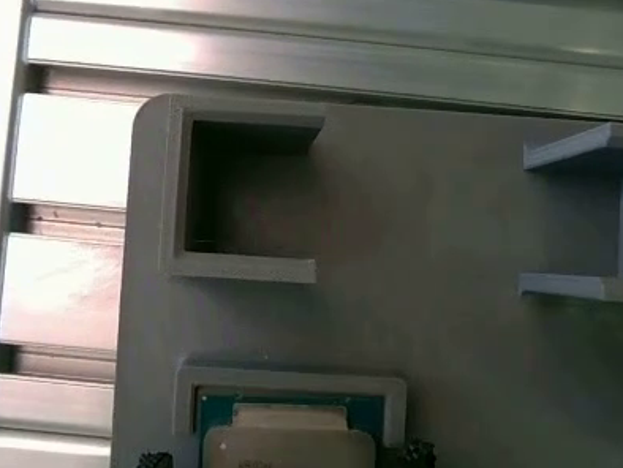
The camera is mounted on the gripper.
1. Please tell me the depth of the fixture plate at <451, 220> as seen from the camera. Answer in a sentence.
In camera coordinates, the fixture plate at <451, 220> has a depth of 0.176 m.
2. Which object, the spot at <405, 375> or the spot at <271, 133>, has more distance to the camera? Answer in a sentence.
Given the spot at <405, 375> and the spot at <271, 133>, the farther one from the lens is the spot at <405, 375>.
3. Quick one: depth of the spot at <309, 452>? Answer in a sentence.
The range from the camera to the spot at <309, 452> is 0.154 m.
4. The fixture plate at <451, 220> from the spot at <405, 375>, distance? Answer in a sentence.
Between the fixture plate at <451, 220> and the spot at <405, 375>, the distance is 0.044 m.
